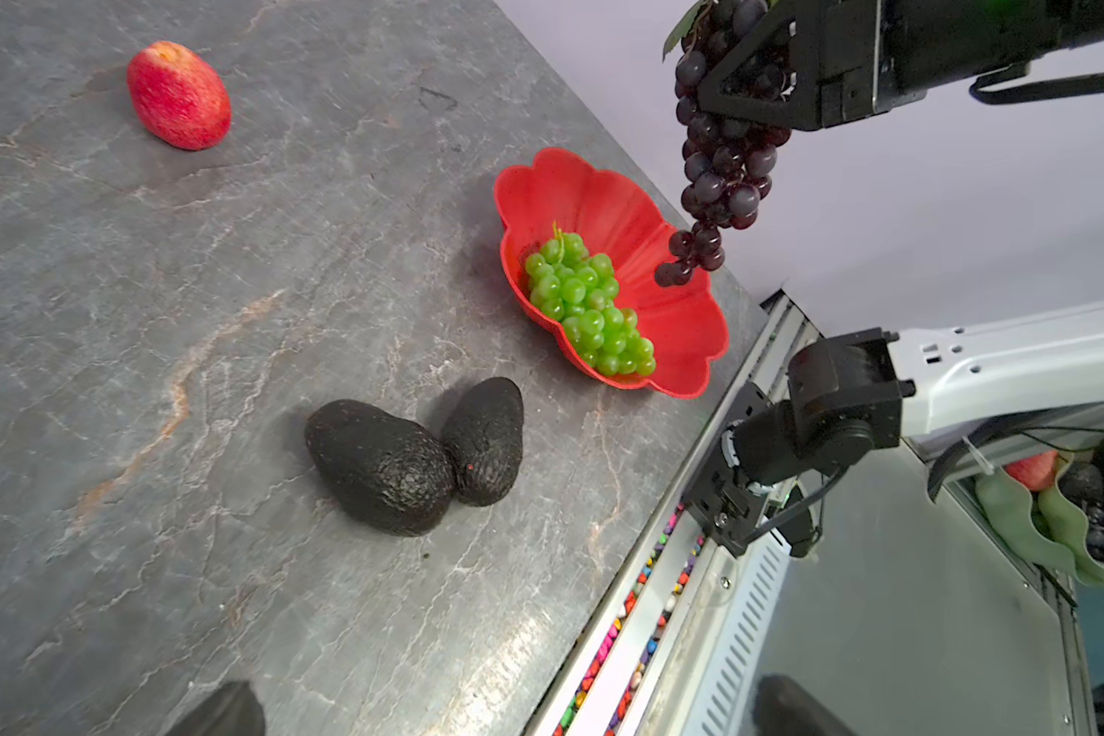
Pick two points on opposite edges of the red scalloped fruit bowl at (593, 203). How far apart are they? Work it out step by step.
Real size ≈ 24.4 cm
Opposite edges: (516, 166), (700, 394)
Size in pixels = √((700 − 516)² + (394 − 166)²) = 293 px
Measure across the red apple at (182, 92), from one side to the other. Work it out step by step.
Real size ≈ 5.5 cm
Opposite edges: (147, 128), (209, 66)
Size in pixels = √((209 − 147)² + (128 − 66)²) = 88 px
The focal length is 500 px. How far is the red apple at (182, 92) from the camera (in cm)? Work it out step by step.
Depth = focal length × real size ÷ size in pixels = 500 × 5.5 ÷ 88 = 31.2 cm
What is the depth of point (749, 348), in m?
0.58
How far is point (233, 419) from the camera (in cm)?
29.2
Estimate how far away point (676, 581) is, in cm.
39.9
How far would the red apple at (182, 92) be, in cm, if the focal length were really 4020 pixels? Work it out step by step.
Depth = focal length × real size ÷ size in pixels = 4020 × 5.5 ÷ 88 = 251.2 cm
